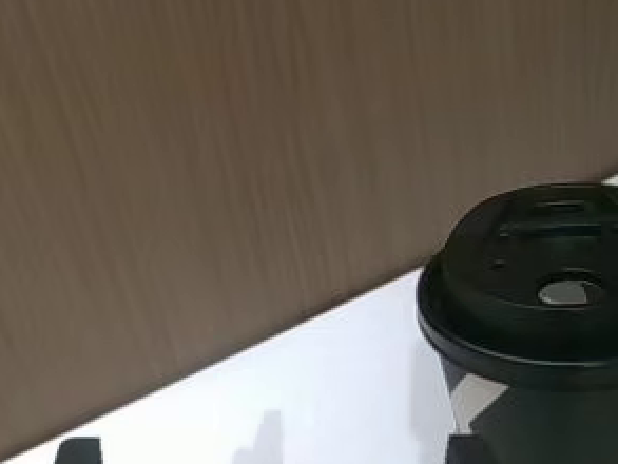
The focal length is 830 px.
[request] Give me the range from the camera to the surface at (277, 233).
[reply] About 16.6 inches
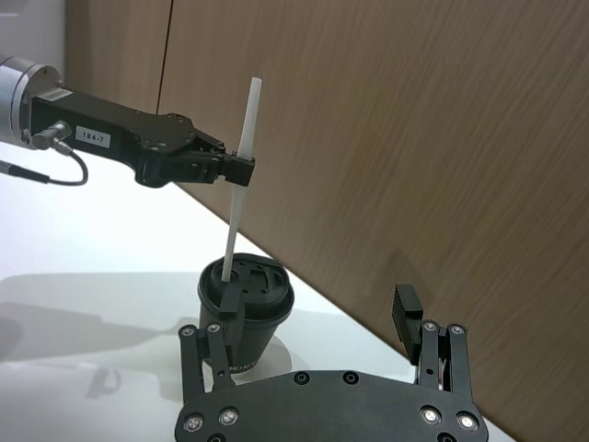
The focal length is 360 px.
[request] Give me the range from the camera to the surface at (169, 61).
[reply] About 23.8 inches
